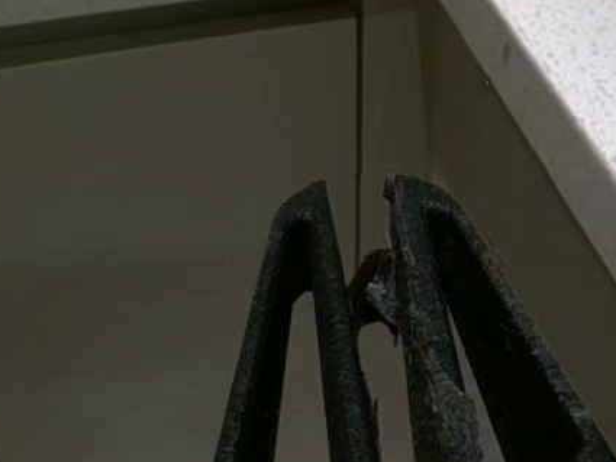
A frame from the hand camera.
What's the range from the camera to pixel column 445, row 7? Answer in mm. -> 501 millimeters
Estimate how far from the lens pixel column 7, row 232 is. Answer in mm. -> 627 millimeters
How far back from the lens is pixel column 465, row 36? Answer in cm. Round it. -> 48 centimeters
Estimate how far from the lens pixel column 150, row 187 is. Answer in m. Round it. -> 0.63 meters
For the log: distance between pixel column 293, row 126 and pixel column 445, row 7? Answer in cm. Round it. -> 15 centimeters
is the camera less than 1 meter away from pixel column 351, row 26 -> yes
